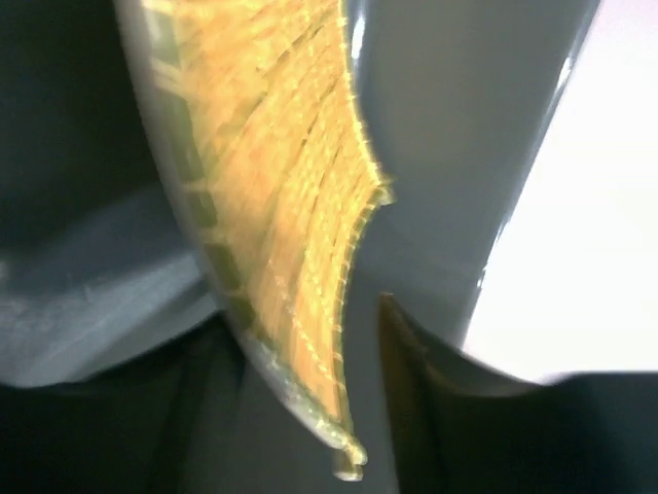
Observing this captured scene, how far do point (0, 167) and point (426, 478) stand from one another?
12.8 cm

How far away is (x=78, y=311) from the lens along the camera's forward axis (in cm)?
14.5

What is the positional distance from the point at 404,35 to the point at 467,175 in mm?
106

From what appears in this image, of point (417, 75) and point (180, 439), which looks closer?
point (180, 439)

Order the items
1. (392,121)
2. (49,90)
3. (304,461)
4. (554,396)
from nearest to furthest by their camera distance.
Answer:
(554,396), (49,90), (304,461), (392,121)

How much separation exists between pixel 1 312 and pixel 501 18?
0.28 m

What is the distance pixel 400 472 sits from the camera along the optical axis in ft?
0.32

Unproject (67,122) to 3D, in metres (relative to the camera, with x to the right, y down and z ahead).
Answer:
(-0.078, -0.038, 0.118)

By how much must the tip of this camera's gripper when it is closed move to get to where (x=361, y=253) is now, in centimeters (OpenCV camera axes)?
(3.5, -1.4, 21.5)

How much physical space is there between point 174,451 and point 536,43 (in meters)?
0.28

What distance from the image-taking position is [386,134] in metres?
0.30

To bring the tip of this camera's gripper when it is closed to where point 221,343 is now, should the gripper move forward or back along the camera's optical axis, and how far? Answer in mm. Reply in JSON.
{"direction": "back", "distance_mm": 46}

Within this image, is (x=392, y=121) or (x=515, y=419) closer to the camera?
(x=515, y=419)

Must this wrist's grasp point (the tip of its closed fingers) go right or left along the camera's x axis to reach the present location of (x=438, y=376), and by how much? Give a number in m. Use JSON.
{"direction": "right", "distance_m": 0.026}

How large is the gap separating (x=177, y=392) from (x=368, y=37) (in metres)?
0.26

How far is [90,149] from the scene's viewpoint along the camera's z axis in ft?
0.42

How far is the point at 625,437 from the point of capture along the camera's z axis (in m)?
0.03

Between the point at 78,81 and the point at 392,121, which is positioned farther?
the point at 392,121

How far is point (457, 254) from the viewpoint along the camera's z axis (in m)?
0.33

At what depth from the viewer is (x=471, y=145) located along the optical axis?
284 millimetres

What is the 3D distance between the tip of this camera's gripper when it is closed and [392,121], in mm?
188

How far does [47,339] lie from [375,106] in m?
0.24

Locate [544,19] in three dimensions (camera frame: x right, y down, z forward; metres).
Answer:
(0.125, -0.134, 0.232)

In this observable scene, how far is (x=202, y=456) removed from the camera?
0.09 meters

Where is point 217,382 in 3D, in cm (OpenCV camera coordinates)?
(-2.8, 3.3, 10.0)

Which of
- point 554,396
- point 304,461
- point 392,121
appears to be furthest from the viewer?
point 392,121

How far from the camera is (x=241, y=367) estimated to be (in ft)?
0.41
